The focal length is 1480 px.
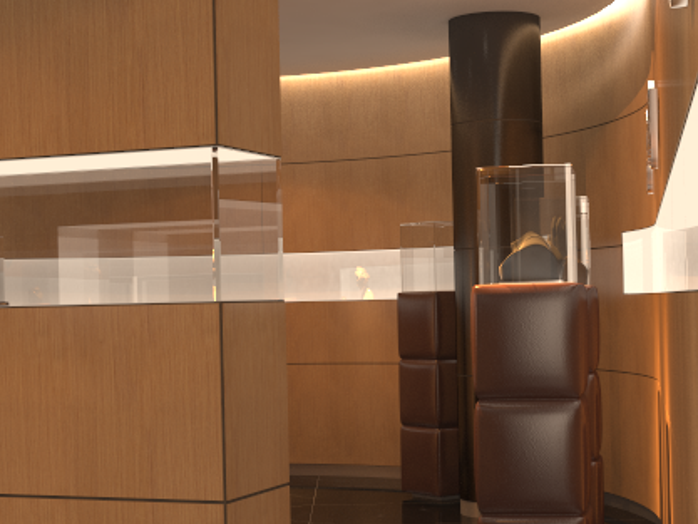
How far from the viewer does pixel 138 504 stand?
153 inches

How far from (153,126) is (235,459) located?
90 cm

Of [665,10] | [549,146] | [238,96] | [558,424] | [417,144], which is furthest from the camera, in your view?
[417,144]

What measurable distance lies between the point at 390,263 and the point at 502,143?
2.50 meters

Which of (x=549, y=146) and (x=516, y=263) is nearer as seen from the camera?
(x=516, y=263)

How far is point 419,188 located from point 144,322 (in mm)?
8042

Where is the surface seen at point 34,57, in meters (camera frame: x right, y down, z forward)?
(-0.85, -0.55, 4.03)

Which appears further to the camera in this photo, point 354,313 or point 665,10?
point 354,313

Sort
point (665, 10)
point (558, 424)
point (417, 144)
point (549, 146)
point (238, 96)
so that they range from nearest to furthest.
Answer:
point (238, 96)
point (665, 10)
point (558, 424)
point (549, 146)
point (417, 144)

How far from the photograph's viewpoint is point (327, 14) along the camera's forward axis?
969 cm

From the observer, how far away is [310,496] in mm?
10984

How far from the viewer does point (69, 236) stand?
157 inches

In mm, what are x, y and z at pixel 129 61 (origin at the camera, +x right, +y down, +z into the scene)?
(-578, -529, 3921)

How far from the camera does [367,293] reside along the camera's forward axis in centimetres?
1208

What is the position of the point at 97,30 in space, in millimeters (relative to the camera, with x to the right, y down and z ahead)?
(-668, -613, 3956)

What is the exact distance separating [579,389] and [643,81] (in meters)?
3.47

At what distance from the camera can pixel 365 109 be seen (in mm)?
12108

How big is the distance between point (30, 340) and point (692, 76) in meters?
1.94

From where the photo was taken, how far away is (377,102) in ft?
39.5

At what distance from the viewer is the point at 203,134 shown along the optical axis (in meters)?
3.84

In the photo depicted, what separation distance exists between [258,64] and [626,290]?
603 cm

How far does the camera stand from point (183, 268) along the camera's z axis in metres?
3.86

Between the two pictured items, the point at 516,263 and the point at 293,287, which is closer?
the point at 516,263
